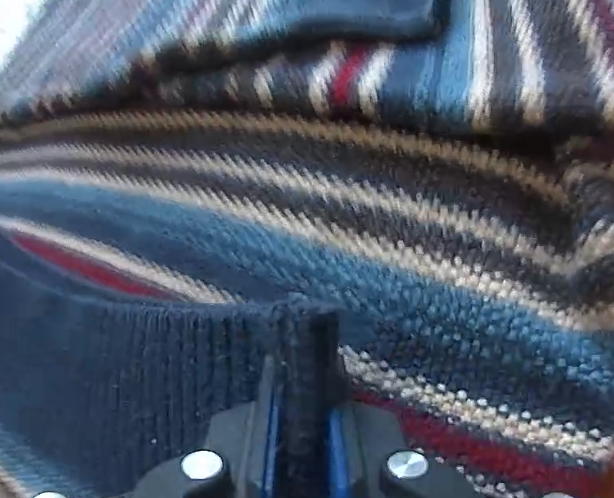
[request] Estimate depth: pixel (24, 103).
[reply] About 0.327 m.
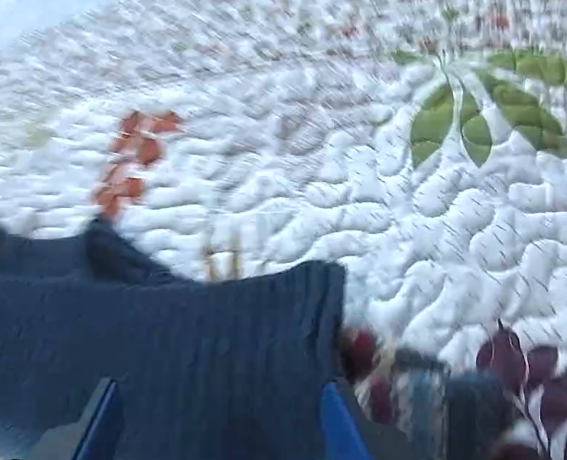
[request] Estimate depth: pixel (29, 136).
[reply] About 0.333 m.
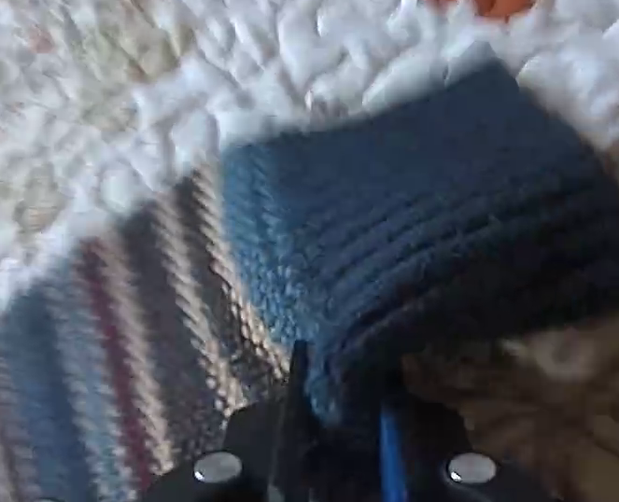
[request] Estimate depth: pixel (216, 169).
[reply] About 0.183 m.
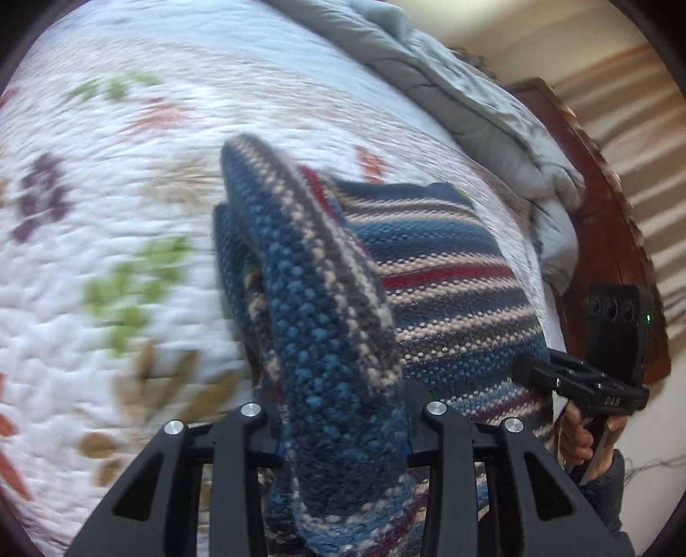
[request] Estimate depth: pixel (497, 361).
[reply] About 0.132 m.
